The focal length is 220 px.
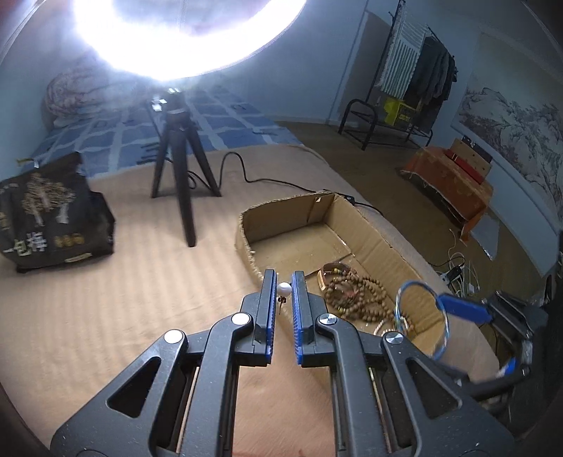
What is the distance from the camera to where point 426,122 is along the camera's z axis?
182.9cm

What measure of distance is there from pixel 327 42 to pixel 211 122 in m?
1.460

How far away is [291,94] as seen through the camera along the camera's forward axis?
1563 millimetres

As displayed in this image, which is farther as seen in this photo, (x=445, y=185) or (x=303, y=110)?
(x=303, y=110)

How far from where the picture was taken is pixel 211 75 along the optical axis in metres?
1.147

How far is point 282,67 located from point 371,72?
1.041 meters

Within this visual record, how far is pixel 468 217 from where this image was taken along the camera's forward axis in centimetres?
107.6

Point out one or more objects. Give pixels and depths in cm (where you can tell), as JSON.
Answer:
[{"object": "bed", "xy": [106, 299], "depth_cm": 18.4}, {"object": "black snack bag", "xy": [49, 214]}, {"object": "cardboard box", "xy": [373, 243], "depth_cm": 28.8}, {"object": "bangle", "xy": [405, 292]}, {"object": "white pearl earring", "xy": [284, 289], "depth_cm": 11.6}, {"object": "black tripod", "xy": [183, 176], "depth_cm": 24.6}]

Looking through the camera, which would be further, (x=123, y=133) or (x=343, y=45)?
(x=343, y=45)

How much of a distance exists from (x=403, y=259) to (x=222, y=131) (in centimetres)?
57.7

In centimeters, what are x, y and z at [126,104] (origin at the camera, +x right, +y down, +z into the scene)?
(-66.8, -50.5, 64.9)

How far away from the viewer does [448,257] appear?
35.31 inches

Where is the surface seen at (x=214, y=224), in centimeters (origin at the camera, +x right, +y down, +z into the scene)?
(-10.1, 0.4, 31.6)

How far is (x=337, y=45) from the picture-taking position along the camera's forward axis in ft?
4.435

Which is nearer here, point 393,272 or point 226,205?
point 393,272

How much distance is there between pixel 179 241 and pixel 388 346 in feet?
0.928

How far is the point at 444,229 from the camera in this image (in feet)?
3.594

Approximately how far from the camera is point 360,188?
1.182 m
